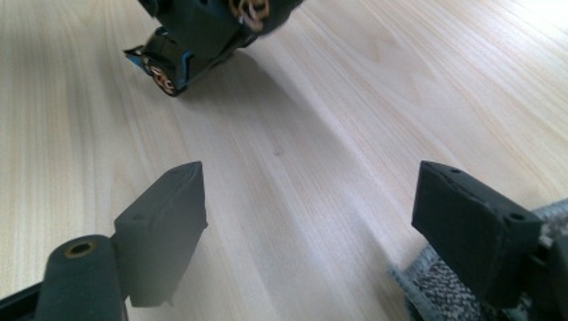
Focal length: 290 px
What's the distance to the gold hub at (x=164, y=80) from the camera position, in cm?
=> 16.5 cm
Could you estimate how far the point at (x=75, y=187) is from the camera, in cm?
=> 14.3 cm
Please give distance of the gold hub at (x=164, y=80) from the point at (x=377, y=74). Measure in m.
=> 0.128 m
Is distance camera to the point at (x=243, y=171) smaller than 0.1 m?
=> nope
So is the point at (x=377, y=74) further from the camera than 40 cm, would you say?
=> nope
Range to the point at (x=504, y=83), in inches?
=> 6.9 in
